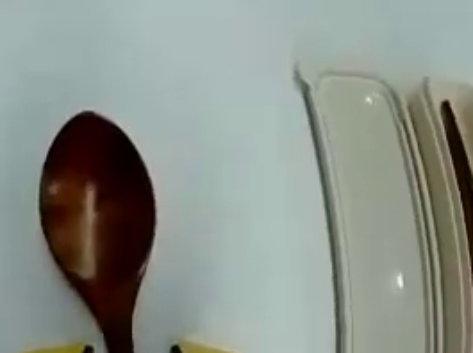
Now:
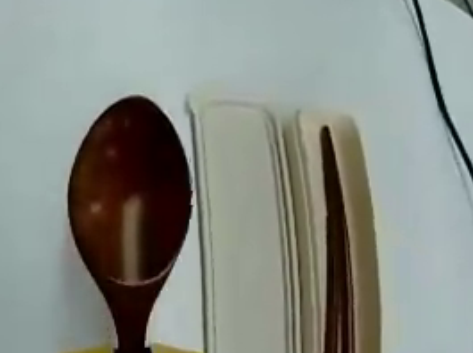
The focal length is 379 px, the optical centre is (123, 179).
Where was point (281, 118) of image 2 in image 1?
[403, 89]
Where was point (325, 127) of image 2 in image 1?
[445, 102]
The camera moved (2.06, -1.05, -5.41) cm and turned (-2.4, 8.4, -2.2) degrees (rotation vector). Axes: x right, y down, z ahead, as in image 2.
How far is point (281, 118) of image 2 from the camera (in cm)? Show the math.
In image 1: (403, 89)
Lens distortion: too large to triangulate
Depth by eye ≈ 23.2 cm
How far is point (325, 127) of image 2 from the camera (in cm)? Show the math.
In image 1: (445, 102)
Lens distortion: too large to triangulate
Depth by eye ≈ 22.0 cm
